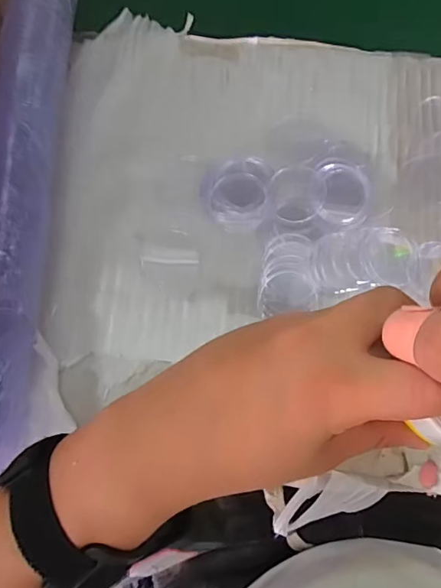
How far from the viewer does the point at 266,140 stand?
0.379 m

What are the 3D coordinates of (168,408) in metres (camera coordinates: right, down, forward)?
(-0.020, 0.046, 0.185)

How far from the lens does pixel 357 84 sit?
15.32 inches

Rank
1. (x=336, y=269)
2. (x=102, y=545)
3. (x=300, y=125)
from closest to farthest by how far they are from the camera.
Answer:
1. (x=102, y=545)
2. (x=336, y=269)
3. (x=300, y=125)

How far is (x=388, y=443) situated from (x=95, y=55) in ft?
1.228

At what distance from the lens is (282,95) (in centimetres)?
39.2

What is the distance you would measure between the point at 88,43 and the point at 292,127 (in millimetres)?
180

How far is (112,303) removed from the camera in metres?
0.356

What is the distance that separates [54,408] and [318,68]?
0.334 m

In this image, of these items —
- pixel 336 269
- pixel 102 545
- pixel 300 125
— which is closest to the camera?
pixel 102 545

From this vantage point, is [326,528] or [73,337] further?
[326,528]

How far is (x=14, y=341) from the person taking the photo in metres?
0.319

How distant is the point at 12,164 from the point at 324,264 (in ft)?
0.747

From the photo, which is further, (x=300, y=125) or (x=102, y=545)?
(x=300, y=125)

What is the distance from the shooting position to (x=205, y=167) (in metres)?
0.373

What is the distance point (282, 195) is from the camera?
14.06 inches

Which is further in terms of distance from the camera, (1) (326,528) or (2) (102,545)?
(1) (326,528)

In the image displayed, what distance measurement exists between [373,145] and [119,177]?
0.198 meters

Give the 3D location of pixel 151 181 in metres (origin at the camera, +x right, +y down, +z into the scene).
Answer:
(-0.049, -0.083, 0.377)

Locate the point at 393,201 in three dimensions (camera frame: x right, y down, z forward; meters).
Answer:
(0.136, -0.071, 0.362)

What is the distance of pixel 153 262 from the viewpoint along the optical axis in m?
0.363

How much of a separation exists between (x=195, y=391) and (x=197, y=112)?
10.86 inches

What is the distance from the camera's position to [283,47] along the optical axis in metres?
0.407
